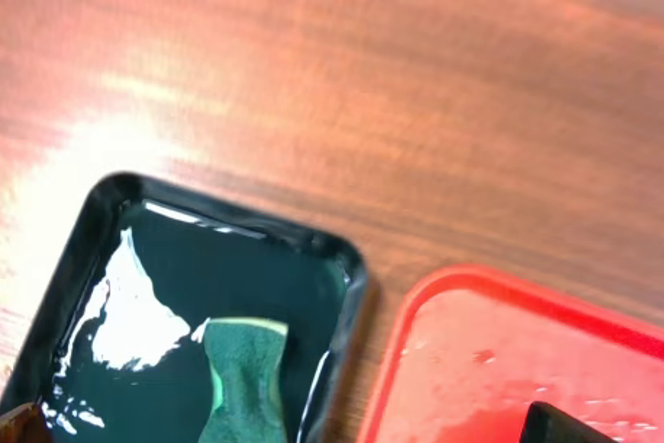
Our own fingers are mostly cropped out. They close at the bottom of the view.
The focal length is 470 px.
**Which way is the red tray at x=500, y=346 from the fingertips, left or right, and how far? Roughly is fine. Don't use digits.**
right by fifteen centimetres

**Lateral offset, tool tip to the black tray at x=234, y=262? Roughly is fine. Don't use digits.**
left by four centimetres

**What's the distance from the claw tips to the green sponge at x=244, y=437? Roughly is fine. Don't use digits.**
twenty centimetres

